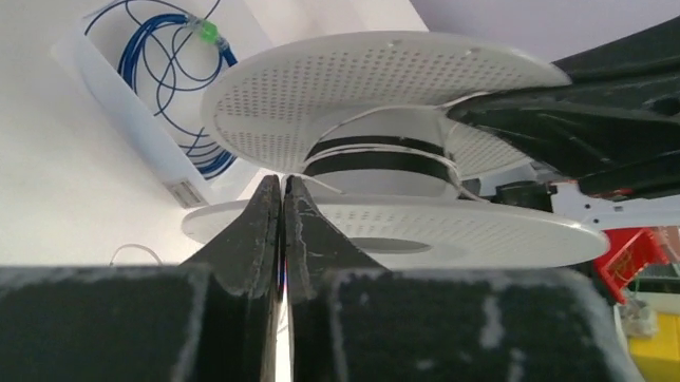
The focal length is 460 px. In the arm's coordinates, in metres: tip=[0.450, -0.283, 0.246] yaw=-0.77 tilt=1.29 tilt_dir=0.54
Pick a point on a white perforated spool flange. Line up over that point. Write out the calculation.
White perforated spool flange: at (361, 71)
Spot straight below the gripper: (66, 233)
Error right in the image ≈ 0.045 m
Error up in the image ≈ 0.054 m
Image right, in the arm's axes = (cos(yaw), sin(yaw)) = (cos(-0.77), sin(-0.77)) = (0.718, -0.696)
Image up, in the arm's axes = (-sin(yaw), cos(yaw)) = (0.696, 0.718)
Move = error right × image right + error up × image up = 0.045 × (0.718, -0.696) + 0.054 × (0.696, 0.718) = (0.070, 0.007) m
Goal = tip + move = (0.450, -0.283) + (0.070, 0.007) = (0.520, -0.276) m
Length of the move = √(0.070² + 0.007²) = 0.070 m
Lined up already (within 0.02 m)? 0.070 ≥ 0.02, so no
